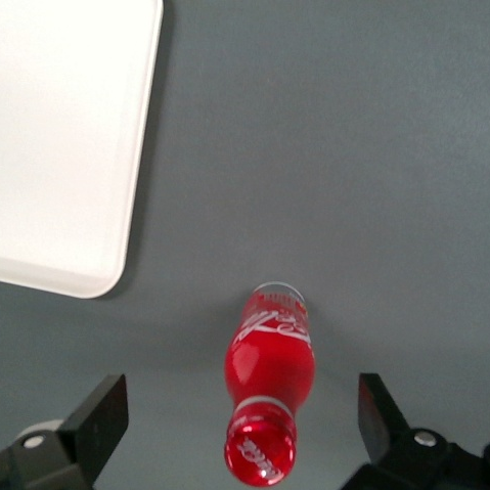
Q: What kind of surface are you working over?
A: It is a plain, smooth-looking grey surface.
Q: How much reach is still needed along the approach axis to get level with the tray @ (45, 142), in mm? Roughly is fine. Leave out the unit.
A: 180
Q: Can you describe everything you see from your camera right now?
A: A red bottle with white lettering and a red cap is lying or standing between my two black gripper fingers, which reach in from the bottom corners. Part of a pale, round-cornered tray fills the upper left. The rest of the view is plain grey surface.
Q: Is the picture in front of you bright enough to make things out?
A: Yes, softly but clearly lit.
